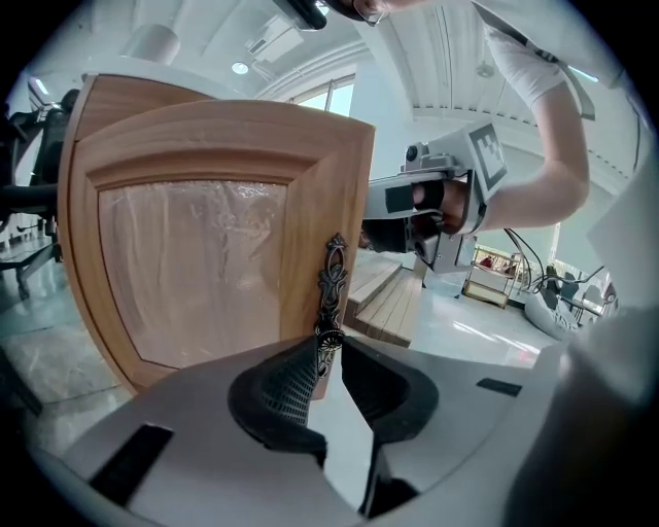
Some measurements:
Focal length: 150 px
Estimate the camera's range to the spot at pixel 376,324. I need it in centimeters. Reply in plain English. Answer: Seen from the camera, the spot at pixel 376,324 lies at a depth of 87.5 cm.
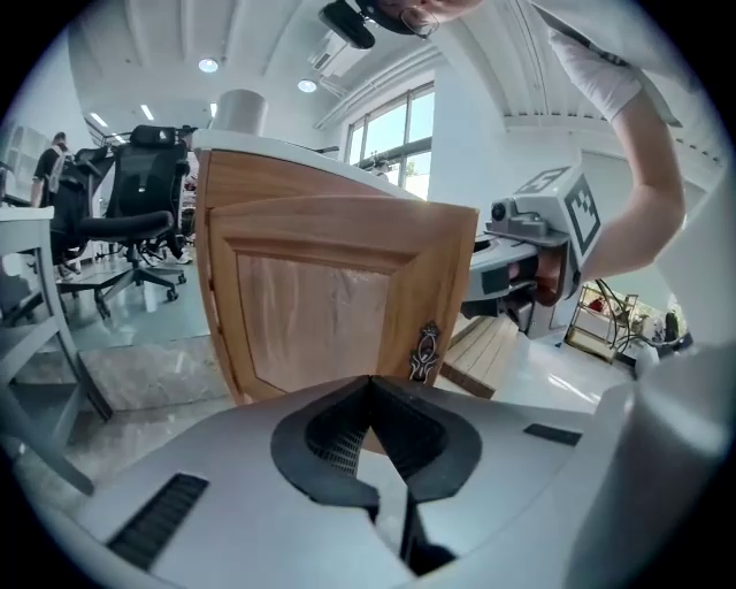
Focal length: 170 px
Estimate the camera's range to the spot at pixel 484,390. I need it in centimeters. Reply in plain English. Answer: Seen from the camera, the spot at pixel 484,390 lies at a depth of 72.2 cm.
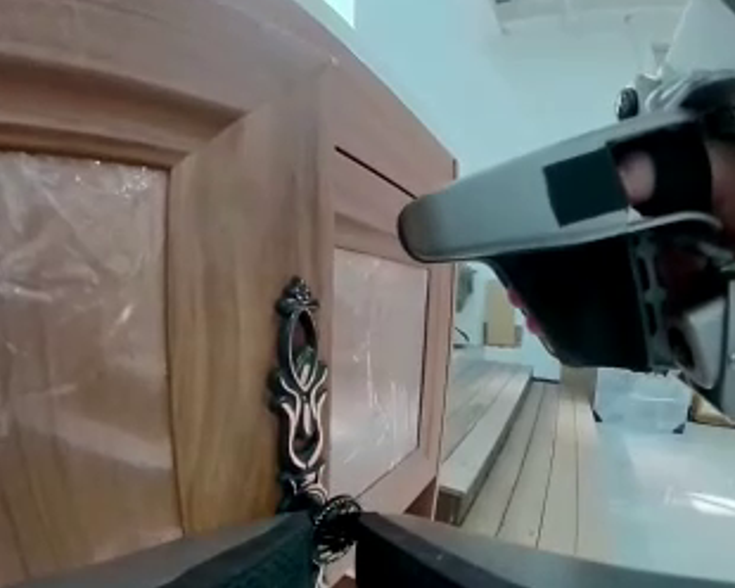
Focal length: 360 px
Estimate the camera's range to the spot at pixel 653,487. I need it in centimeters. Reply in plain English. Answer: Seen from the camera, the spot at pixel 653,487 lies at a depth of 98.7 cm.
